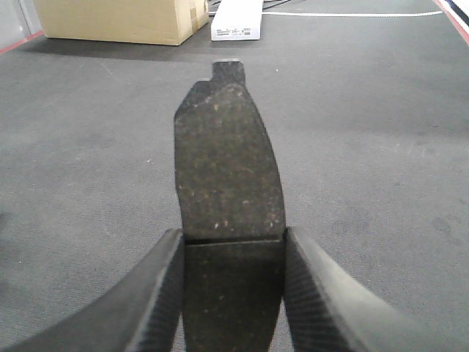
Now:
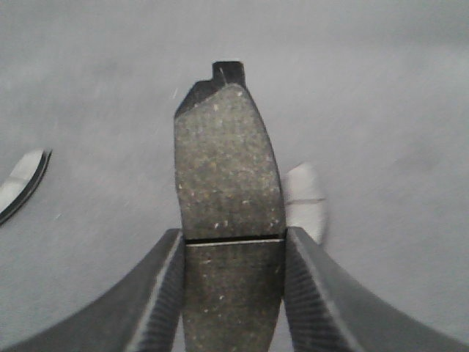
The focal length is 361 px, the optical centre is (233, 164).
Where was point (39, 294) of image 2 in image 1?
out of view
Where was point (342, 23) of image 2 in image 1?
[296, 113]
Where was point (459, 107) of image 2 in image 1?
[389, 180]
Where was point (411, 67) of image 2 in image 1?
[351, 148]
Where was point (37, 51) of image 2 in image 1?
[28, 123]
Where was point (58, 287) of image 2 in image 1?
[10, 326]
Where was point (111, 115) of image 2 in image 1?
[87, 177]
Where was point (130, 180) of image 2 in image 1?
[95, 232]
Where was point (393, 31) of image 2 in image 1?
[337, 121]
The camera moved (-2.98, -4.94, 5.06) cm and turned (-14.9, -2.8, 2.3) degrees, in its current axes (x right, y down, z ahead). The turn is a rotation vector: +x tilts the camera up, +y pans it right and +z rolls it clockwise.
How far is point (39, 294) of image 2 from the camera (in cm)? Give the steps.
Match in image 1: out of view, so can't triangulate
Depth by eye ≈ 35.3 cm
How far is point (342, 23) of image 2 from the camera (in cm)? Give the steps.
Match in image 1: (296, 113)
Lens distortion: small
With the camera's turn undone = (296, 113) rotated by (14.9, 2.8, -2.3) degrees = (316, 7)
Shift in x = 316 - 342 = -26 px
Pixels from centre = 316 - 233 = 83 px
Depth = (focal length * move right - pixels from centre * move ahead) / shift = (361 * (-2.98) - 83 * 5.06) / (-26) = (-1075.78 - 419.98) / (-26) = -1495.76 / (-26) = 57.5 cm
